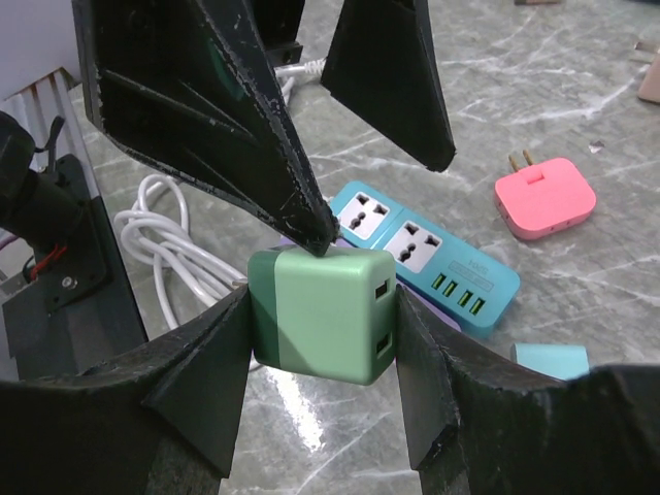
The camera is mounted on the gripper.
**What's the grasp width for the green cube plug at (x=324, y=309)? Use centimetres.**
I'd estimate 4.6 centimetres.

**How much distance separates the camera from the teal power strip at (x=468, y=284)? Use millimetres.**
Looks like 284 millimetres.

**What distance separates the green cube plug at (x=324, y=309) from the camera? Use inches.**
The camera is 4.8 inches from the green cube plug at (x=324, y=309).

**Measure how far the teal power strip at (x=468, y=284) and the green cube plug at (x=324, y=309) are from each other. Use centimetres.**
Straight line: 18.8 centimetres.

